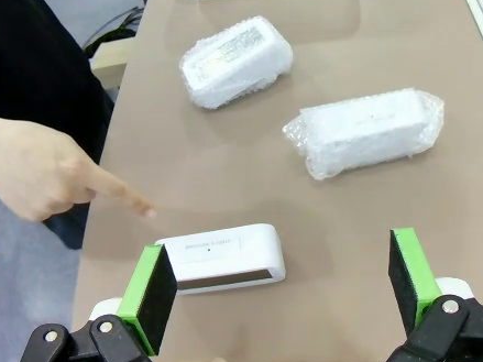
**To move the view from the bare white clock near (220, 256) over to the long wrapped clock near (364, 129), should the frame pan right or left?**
right

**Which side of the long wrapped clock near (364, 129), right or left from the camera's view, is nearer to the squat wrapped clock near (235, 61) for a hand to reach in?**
left

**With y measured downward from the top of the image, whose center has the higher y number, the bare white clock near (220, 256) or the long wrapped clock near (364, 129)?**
the bare white clock

